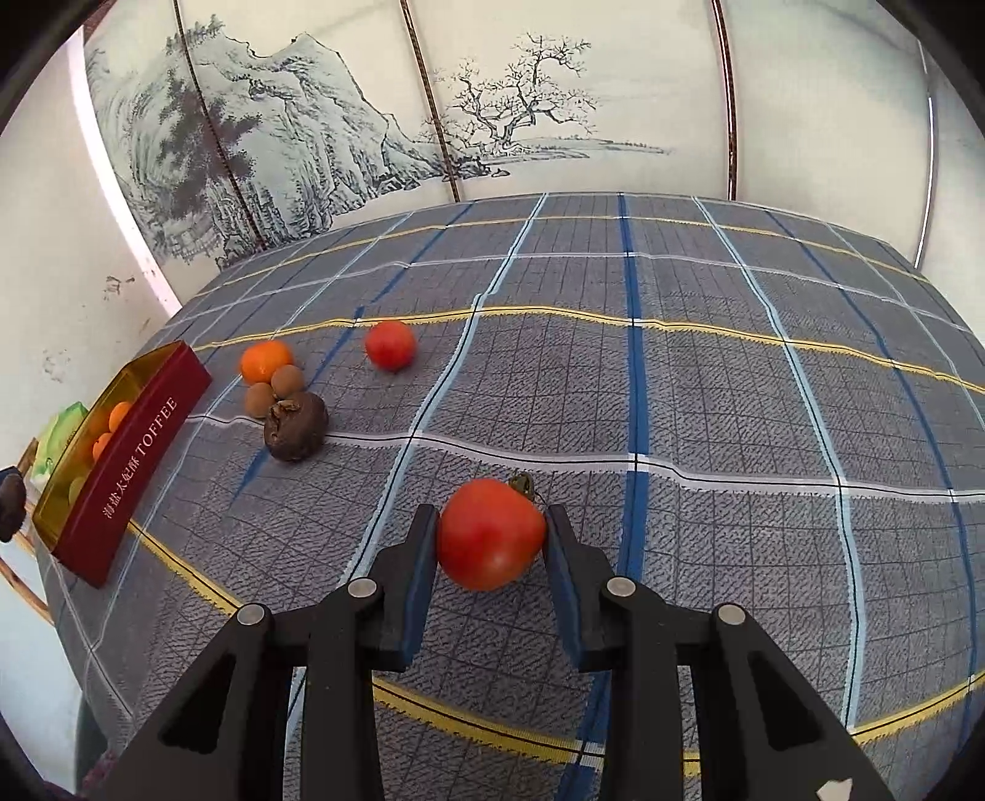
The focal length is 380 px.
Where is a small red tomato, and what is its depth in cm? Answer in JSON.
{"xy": [391, 343], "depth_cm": 21.6}
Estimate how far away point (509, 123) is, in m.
0.488
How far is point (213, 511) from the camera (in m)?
0.177
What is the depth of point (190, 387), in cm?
26.7
